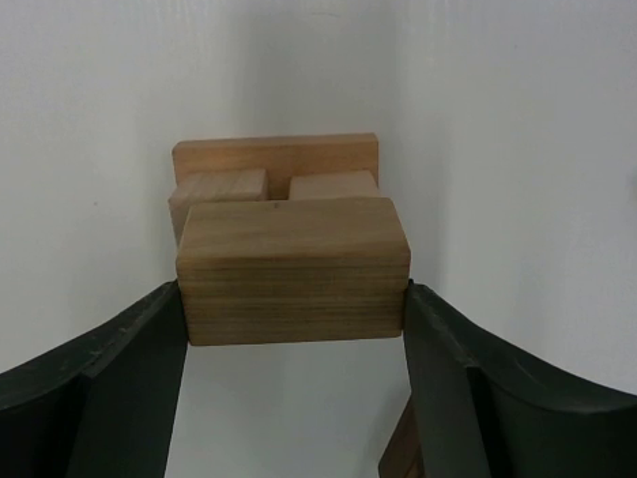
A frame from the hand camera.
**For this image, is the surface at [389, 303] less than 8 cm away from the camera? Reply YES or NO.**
NO

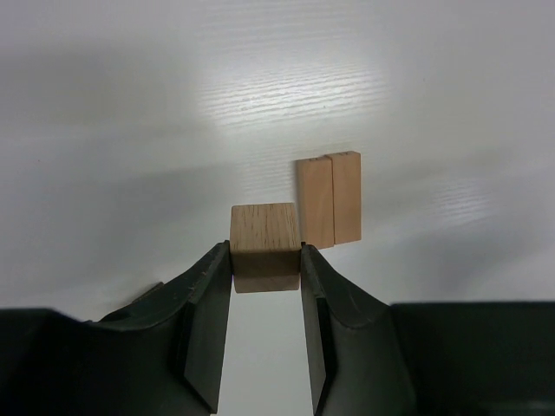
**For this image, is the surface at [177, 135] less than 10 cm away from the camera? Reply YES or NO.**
NO

